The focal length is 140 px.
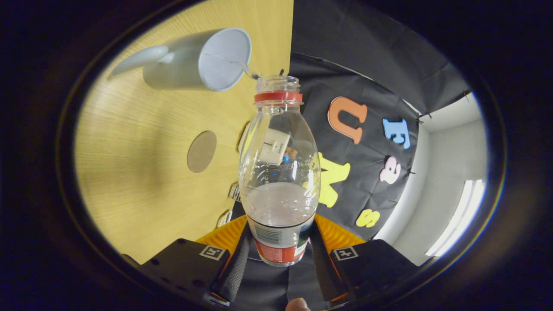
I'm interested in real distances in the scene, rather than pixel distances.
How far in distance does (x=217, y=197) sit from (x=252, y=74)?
0.549 m

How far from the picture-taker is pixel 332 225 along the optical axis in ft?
0.357

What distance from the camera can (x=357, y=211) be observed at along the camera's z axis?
3.078ft

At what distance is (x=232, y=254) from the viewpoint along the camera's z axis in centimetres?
7.0

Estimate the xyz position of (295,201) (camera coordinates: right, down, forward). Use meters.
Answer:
(0.010, 0.031, 0.092)

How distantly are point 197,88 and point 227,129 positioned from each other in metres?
0.322

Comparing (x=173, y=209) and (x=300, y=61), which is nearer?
(x=173, y=209)

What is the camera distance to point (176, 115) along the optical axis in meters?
0.188

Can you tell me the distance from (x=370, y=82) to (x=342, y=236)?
4.380 feet

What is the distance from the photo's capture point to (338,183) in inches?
34.96

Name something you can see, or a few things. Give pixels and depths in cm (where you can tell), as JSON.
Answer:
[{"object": "bottle", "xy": [279, 172], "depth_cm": 8.7}, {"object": "cup", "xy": [199, 60]}]

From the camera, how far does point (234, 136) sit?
475 millimetres

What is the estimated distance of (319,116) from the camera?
0.844 meters

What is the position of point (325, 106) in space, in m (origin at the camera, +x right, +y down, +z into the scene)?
(0.300, -0.414, 0.843)

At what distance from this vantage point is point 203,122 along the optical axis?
0.917 ft

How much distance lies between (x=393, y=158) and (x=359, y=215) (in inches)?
24.92

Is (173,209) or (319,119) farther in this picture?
(319,119)

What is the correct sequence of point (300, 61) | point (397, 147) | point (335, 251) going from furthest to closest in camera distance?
1. point (397, 147)
2. point (300, 61)
3. point (335, 251)
